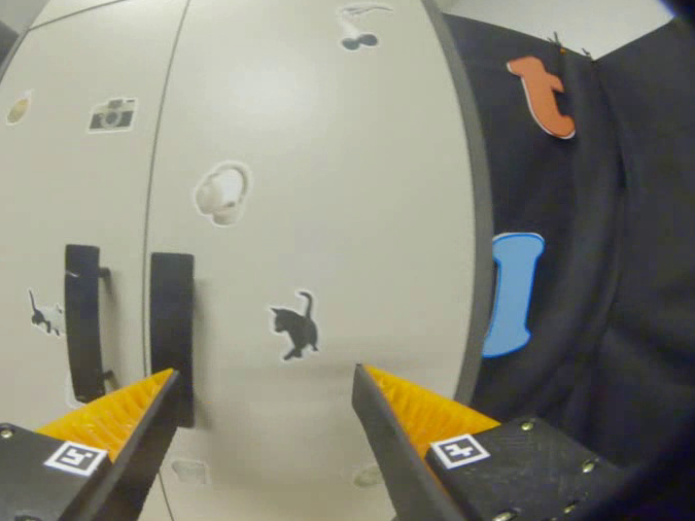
| camera-to-point (322, 474) distance (mm) | 244 |
| est. distance point (322, 474) to point (361, 228) (mm) | 247 |
| range offset point (220, 410) behind point (58, 441) (mm) | 170 |
| point (544, 170) depth value (mm) | 632 |
| point (220, 410) → point (544, 170) length (mm) | 771 |
| point (361, 228) depth from viewpoint (mm) | 233 |
